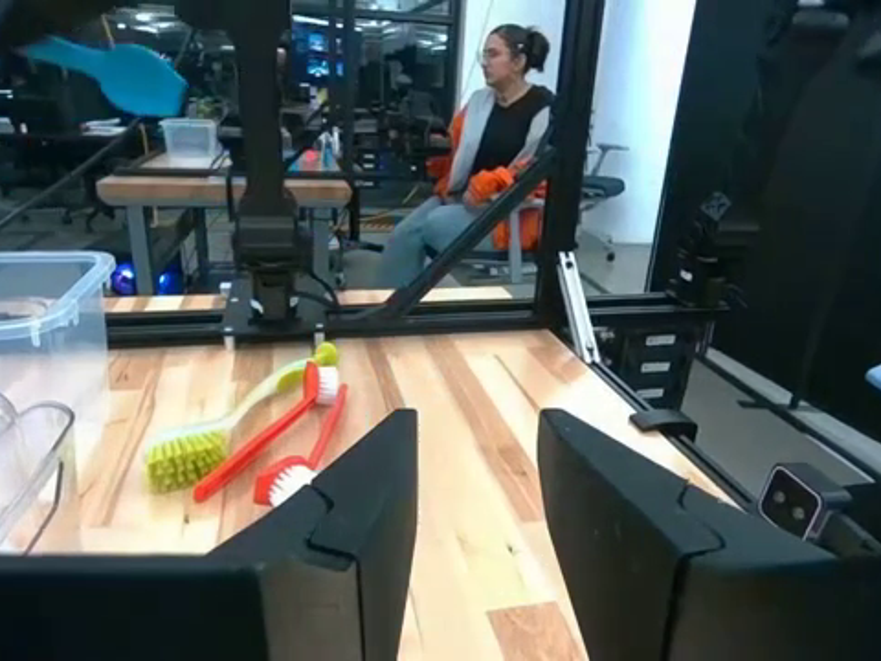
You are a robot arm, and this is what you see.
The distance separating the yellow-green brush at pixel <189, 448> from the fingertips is 0.414 m.
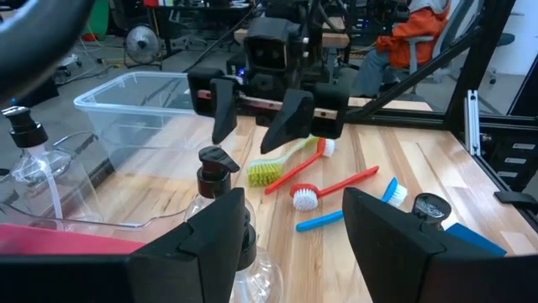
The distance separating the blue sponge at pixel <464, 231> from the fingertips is 0.370 m.
